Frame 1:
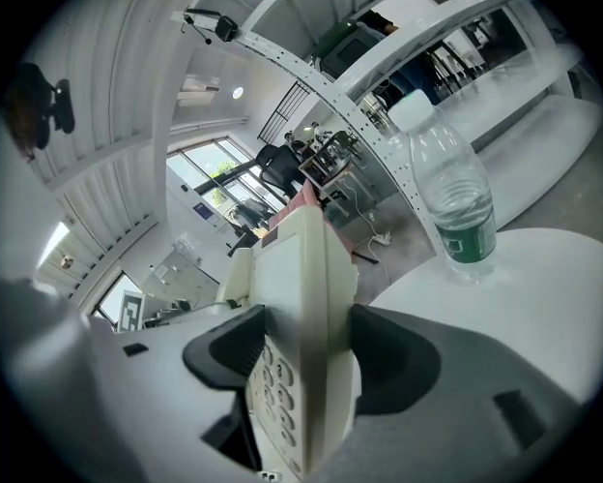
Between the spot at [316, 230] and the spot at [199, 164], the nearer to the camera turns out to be the spot at [316, 230].
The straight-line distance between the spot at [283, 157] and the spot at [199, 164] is 4163 millimeters.
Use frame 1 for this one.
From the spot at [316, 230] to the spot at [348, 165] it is 1202 millimeters.
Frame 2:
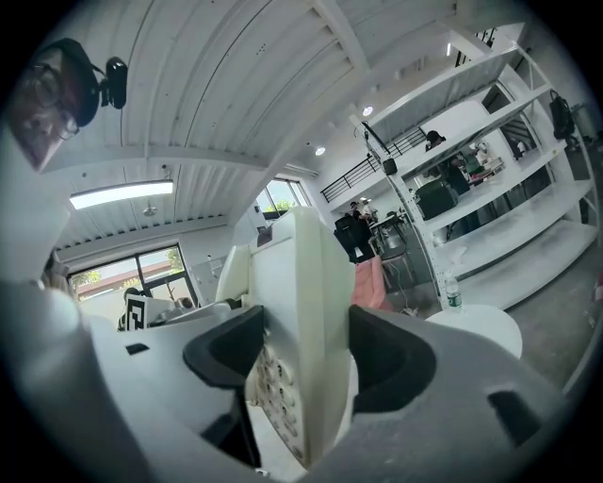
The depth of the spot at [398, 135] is 1080 millimeters.
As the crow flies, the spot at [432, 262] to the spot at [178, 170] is 2769 millimeters.
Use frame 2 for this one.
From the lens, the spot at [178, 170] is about 1385 millimeters away.
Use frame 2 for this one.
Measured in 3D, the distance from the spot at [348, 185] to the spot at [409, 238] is 4503 millimeters.
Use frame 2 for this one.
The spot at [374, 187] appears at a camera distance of 6083 millimeters.
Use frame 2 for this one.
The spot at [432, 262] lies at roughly 754 millimeters from the camera.
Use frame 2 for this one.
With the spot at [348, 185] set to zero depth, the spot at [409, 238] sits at -3607 millimeters.
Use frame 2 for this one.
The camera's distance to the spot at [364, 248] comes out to 2043 millimeters.
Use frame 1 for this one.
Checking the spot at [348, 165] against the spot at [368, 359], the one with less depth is the spot at [368, 359].
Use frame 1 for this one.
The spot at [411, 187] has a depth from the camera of 418 millimeters.
